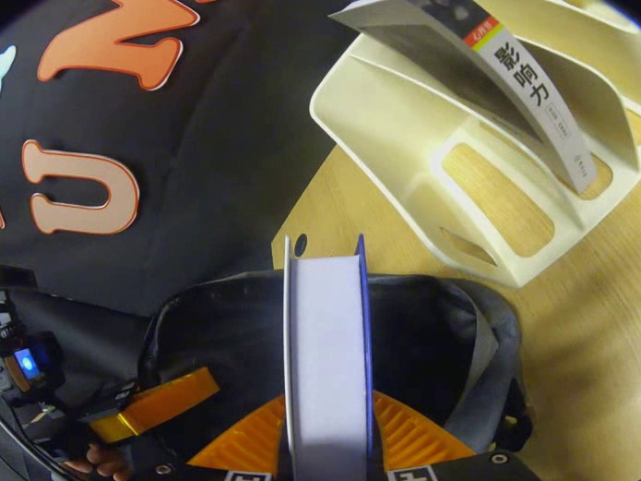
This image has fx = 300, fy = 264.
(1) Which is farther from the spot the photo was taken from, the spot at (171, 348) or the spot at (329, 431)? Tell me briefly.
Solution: The spot at (171, 348) is the farther one.
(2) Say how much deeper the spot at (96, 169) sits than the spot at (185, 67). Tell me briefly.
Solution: About 84mm further away.
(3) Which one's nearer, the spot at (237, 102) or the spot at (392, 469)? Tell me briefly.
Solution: Pretty sure it's the spot at (392, 469).
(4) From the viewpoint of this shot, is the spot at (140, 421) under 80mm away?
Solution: No
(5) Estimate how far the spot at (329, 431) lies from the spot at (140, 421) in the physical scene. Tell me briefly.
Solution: 148mm
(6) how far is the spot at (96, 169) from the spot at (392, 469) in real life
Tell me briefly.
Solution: Somewhere around 712mm.
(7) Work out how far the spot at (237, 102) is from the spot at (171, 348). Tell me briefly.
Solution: It's about 517mm.
